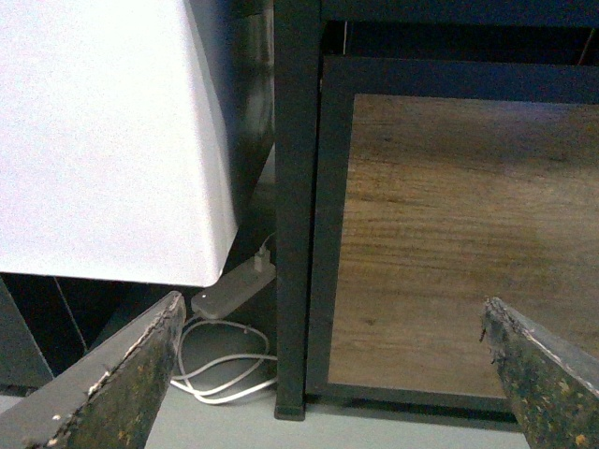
[request] Of the spot at pixel [343, 290] and the spot at pixel [231, 359], which sits deeper in the scene? Tell me briefly.
[reply] the spot at pixel [231, 359]
[request] Find the distance between the spot at pixel [32, 401] and the camera. Roughly is fine. Tell me briefly.
[reply] About 6 cm from the camera.
[request] depth from camera for the spot at pixel [532, 420]
Roughly is fine. Tell me briefly.
[reply] Around 8 cm.
[request] Distance of the spot at pixel [579, 380] from the lens? Roughly is fine. Tell me briefly.
[reply] 7 cm or so.
[request] Need to know if the spot at pixel [577, 314] is further from the camera than the spot at pixel [589, 180]. Answer yes or no.
[reply] Yes
